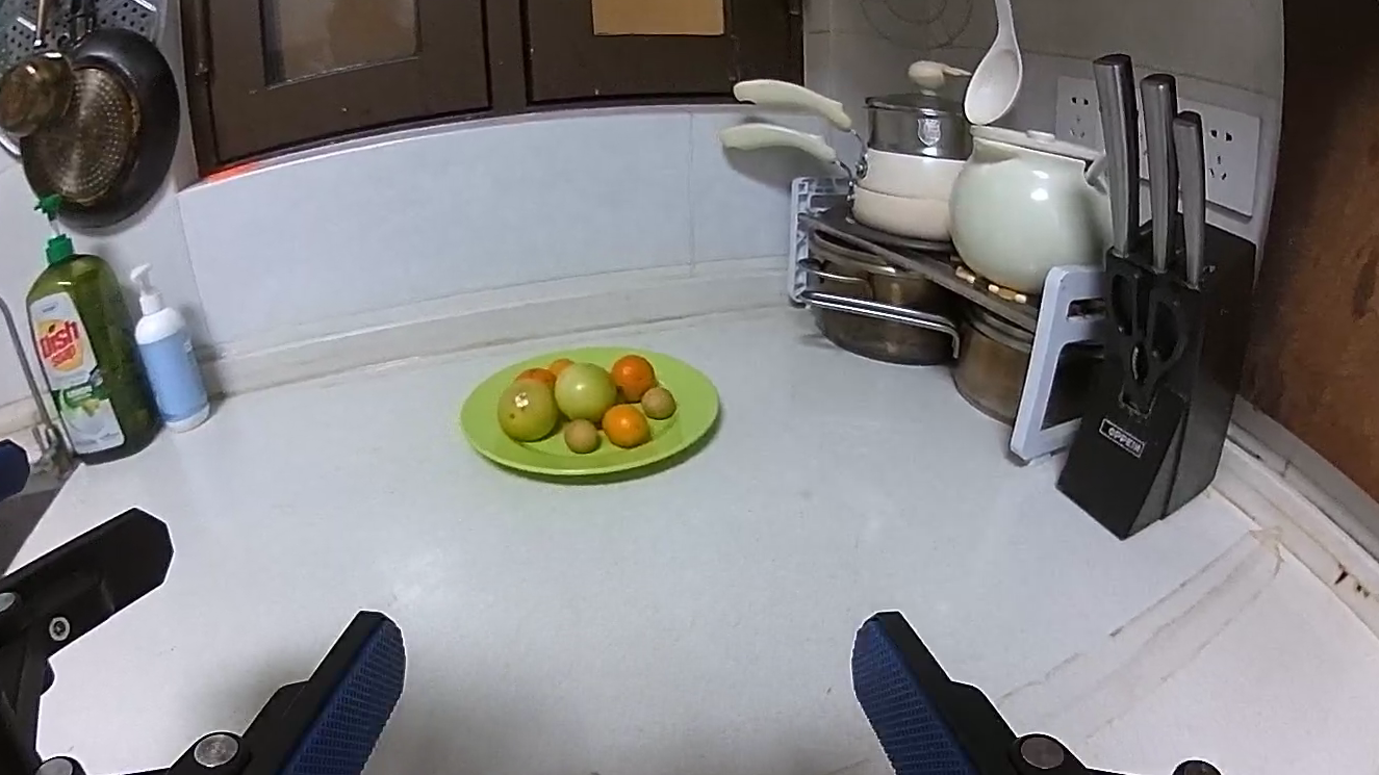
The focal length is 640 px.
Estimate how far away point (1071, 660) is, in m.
0.293
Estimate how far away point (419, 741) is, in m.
0.285
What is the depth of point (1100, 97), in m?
0.272
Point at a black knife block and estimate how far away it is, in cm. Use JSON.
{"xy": [1148, 445], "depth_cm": 34.4}
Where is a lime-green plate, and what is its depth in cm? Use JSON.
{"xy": [673, 436], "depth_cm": 49.9}
